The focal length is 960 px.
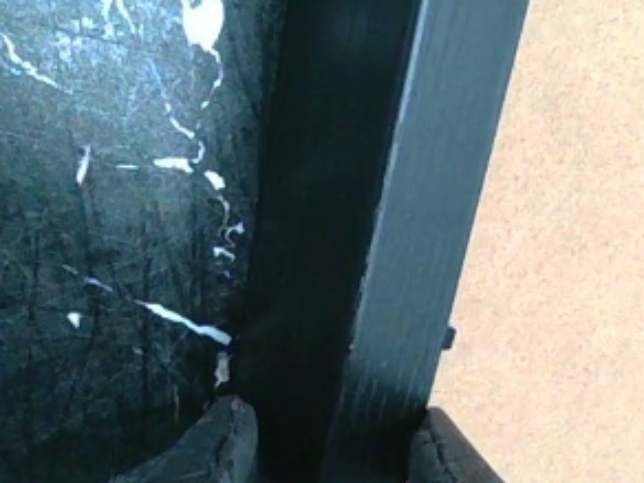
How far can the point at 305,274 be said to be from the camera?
132 millimetres

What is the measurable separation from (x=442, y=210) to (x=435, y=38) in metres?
0.024

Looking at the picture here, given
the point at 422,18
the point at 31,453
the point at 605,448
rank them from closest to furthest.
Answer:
the point at 422,18, the point at 31,453, the point at 605,448

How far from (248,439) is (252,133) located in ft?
0.138

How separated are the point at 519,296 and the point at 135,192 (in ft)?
0.229

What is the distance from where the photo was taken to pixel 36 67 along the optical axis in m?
0.113

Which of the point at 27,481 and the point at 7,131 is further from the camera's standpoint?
the point at 27,481

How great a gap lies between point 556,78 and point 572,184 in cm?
2.1

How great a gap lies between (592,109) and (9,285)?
0.094 meters

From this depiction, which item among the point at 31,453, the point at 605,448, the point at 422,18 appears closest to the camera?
the point at 422,18

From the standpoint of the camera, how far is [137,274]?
0.132m

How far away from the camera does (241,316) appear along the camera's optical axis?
0.145 meters

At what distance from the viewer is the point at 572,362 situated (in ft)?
0.593

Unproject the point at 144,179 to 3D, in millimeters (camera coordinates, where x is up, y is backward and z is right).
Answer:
(8, -127, -23)

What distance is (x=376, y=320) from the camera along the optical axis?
0.423 ft

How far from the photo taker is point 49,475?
0.138 m

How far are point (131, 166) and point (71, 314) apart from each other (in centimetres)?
2.2

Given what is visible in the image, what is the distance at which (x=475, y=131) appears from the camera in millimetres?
126

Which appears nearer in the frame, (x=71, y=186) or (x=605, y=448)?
(x=71, y=186)

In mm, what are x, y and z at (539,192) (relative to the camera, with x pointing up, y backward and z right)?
(8, -155, 35)

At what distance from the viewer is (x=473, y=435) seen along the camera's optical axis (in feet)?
0.563

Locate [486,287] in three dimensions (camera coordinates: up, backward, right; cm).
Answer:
(-0.8, -15.6, 2.7)

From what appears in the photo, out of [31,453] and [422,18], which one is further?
[31,453]
